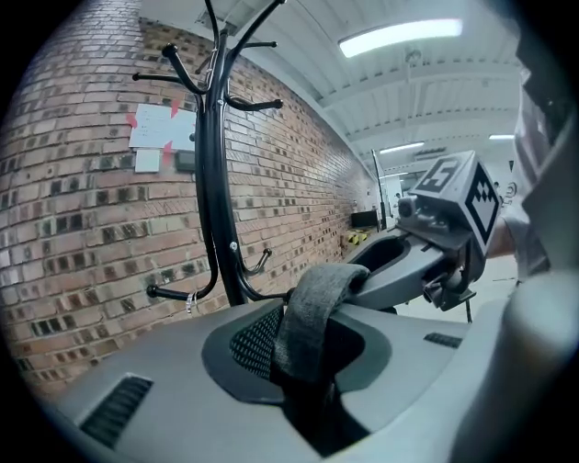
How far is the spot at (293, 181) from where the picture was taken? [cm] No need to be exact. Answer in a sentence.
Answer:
It's about 99 centimeters away.
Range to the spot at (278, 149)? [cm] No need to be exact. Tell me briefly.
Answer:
88 centimeters.
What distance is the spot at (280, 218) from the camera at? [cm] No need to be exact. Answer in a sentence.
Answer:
It's 87 centimeters away.
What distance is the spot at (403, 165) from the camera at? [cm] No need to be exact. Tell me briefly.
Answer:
Roughly 279 centimeters.
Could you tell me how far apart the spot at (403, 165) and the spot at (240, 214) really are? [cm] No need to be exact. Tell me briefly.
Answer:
~419 centimeters
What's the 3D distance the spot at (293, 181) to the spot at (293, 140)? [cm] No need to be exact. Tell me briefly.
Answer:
Straight line: 38 centimeters.
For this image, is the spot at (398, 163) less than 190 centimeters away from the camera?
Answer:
No.
